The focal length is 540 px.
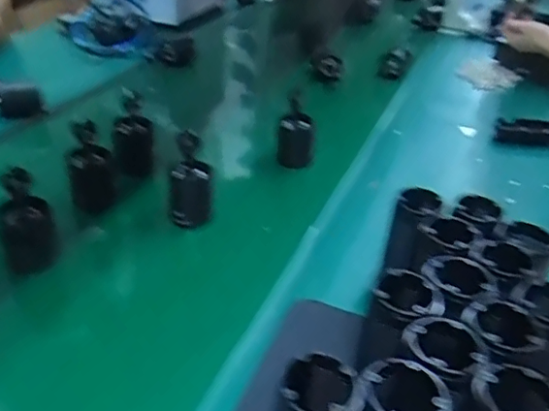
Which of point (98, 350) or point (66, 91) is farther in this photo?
point (66, 91)

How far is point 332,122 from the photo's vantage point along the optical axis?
116.2 cm

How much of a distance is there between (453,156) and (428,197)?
0.344 meters

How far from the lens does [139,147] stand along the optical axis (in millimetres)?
785

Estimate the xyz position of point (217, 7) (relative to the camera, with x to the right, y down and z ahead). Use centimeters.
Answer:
(-15.5, -54.3, 147.9)

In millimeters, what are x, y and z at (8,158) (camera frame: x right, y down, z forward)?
(-408, -72, 827)

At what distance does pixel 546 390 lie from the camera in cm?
35.1

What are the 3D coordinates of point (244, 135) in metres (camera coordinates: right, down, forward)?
(-0.121, -0.288, 2.213)

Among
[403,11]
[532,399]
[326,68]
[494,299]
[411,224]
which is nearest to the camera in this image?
[532,399]

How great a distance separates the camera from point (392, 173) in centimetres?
81.0

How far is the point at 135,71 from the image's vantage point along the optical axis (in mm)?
1191

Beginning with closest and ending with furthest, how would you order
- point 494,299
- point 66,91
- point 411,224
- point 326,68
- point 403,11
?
point 494,299
point 411,224
point 326,68
point 66,91
point 403,11

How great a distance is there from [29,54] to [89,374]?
971 mm

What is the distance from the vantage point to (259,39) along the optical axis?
1.857 m

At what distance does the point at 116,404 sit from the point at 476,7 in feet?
4.424

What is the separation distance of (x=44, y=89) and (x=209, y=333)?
88.2 centimetres

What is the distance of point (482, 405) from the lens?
336mm

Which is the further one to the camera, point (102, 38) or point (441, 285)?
point (102, 38)

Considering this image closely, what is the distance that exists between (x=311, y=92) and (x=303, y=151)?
0.415 metres

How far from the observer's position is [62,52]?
1.369 m

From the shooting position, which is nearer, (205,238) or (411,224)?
(411,224)

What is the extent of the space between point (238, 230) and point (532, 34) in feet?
3.103

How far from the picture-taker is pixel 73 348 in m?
0.761
